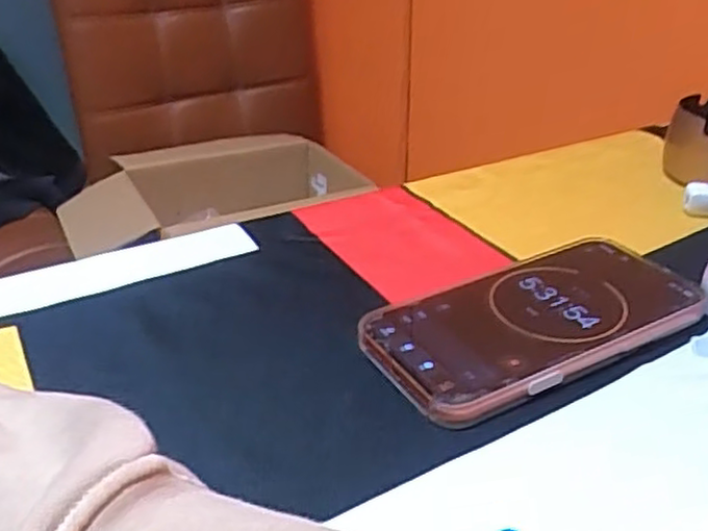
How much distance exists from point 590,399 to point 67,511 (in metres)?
0.219

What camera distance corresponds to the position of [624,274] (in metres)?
0.386

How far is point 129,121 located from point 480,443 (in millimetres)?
1033

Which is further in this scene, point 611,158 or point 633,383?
point 611,158

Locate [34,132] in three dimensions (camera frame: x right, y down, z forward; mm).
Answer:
(-527, -219, 1237)

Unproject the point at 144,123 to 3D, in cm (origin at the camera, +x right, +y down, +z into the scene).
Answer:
(-33.8, -22.9, 120.3)

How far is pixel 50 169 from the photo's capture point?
127.9cm

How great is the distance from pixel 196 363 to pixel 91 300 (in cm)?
9.1

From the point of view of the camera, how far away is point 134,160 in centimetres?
106.7

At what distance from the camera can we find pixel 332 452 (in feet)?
0.987

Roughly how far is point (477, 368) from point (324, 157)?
2.532 feet

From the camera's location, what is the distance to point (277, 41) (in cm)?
125.6

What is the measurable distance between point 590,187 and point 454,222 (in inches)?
4.83

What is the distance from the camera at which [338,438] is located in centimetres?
30.7

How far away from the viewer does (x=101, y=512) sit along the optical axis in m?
0.194

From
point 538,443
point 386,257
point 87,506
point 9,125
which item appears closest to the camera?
point 87,506

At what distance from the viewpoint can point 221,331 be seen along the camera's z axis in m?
0.369

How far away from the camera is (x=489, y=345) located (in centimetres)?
33.8

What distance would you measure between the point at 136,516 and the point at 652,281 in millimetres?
284

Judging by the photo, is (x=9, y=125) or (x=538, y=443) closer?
(x=538, y=443)

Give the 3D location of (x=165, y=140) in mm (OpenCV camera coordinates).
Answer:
(-317, -211, 1252)

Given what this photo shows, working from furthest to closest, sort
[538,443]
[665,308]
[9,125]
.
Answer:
[9,125]
[665,308]
[538,443]

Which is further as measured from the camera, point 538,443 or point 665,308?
point 665,308
